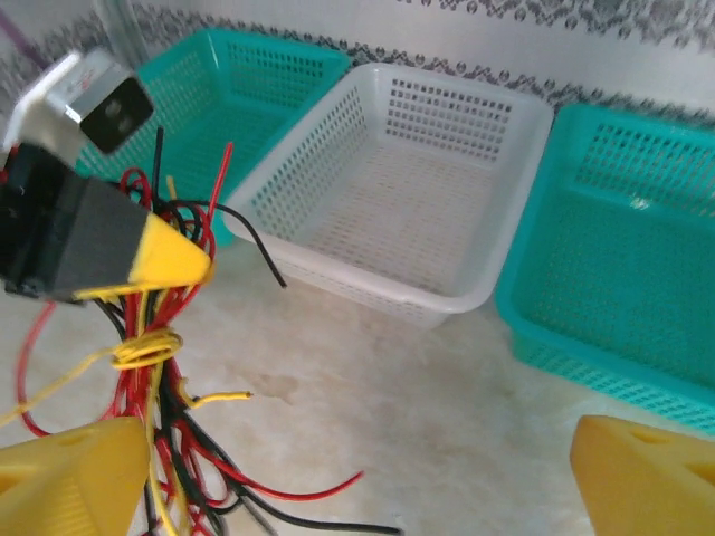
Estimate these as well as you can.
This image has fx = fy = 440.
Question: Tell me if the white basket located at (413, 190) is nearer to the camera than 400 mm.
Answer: No.

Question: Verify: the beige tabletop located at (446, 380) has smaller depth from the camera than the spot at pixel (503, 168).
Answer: Yes.

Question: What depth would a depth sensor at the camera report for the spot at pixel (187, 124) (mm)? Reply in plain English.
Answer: From the lens, the spot at pixel (187, 124) is about 672 mm away.

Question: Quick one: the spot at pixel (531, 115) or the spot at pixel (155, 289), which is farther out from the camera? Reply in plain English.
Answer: Comparing the spot at pixel (155, 289) with the spot at pixel (531, 115), the object at greater depth is the spot at pixel (531, 115).

